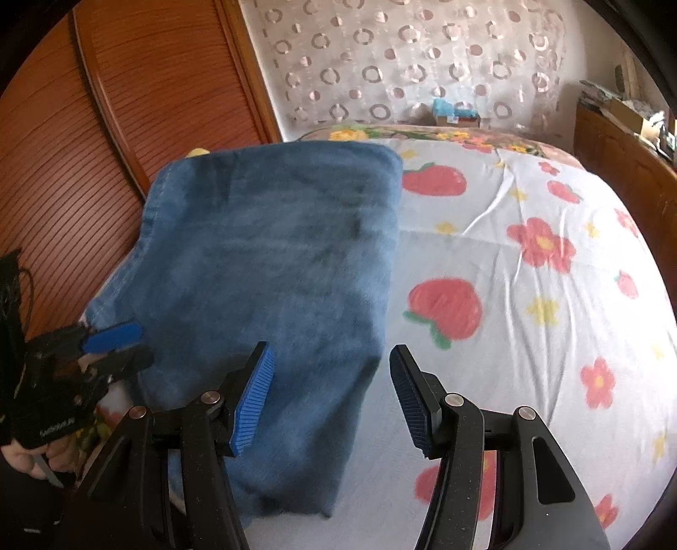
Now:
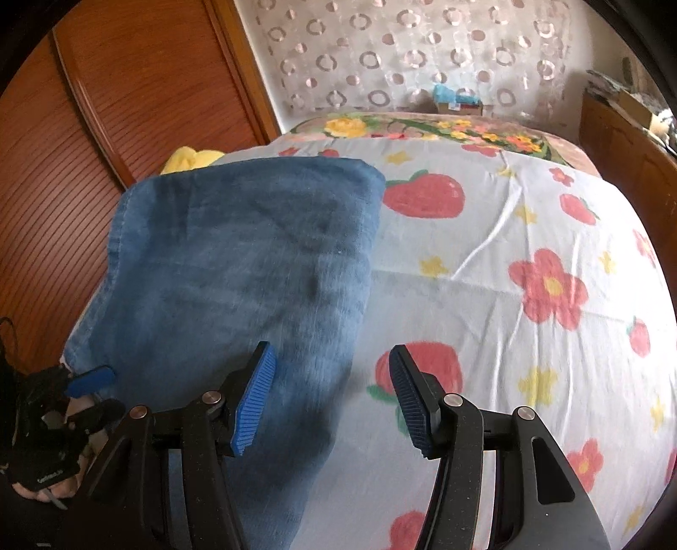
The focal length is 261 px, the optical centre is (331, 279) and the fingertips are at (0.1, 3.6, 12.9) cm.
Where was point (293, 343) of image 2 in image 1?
[344, 266]
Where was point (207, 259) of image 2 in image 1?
[252, 219]
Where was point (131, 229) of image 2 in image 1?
[168, 200]
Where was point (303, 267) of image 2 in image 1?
[346, 215]
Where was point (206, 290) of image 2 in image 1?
[254, 240]
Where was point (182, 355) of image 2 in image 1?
[229, 294]
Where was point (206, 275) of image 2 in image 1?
[252, 230]
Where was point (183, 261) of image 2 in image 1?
[225, 222]
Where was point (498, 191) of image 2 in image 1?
[494, 178]
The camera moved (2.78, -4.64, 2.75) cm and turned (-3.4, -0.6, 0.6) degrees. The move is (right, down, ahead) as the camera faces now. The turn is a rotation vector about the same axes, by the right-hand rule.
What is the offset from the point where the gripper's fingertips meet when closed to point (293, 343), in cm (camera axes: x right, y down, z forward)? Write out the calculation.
Match in image 1: (344, 266)
Lens distortion: small
With the camera's turn undone = (344, 266) rotated by (3.4, 0.6, -0.6) degrees = (347, 250)
Disparity in y = 250 - 343 = -93 px
Pixels from centre = 250 - 279 = -29 px
Depth = (focal length * move down - pixels from centre * move ahead) / disparity = (261 * (-4.64) - (-29) * 2.75) / (-93) = (-1211.04 - (-79.75)) / (-93) = -1131.29 / (-93) = 12.2 cm
Right of the camera = (x - centre x) * depth / focal length = (293 - 331) * 12.2 / 261 = -1.8 cm
Down from the camera = (y - centre y) * depth / focal length = (343 - 279) * 12.2 / 261 = 3.0 cm
Offset = (right, down, depth) - fingertips = (-1.8, 3.0, 12.2) - (0.1, 3.6, 12.9) = (-1.9, -0.6, -0.7) cm
Is that point where the fingertips would close? yes
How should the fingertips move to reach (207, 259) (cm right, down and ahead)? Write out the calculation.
Match in image 1: (252, 219)
Lens distortion: small
With the camera's turn undone = (252, 219) rotated by (3.4, 0.6, -0.6) degrees = (253, 203)
Disparity in y = 203 - 259 = -56 px
Pixels from centre = 203 - 279 = -76 px
Depth = (focal length * move down - pixels from centre * move ahead) / disparity = (261 * (-4.64) - (-76) * 2.75) / (-56) = (-1211.04 - (-209)) / (-56) = -1002.04 / (-56) = 17.9 cm
Right of the camera ≈ -9.3 cm
Down from the camera ≈ -1.5 cm
Offset = (right, down, depth) - fingertips = (-9.3, -1.5, 17.9) - (0.1, 3.6, 12.9) = (-9.4, -5.1, 5.0) cm
Is that point where the fingertips would close? no
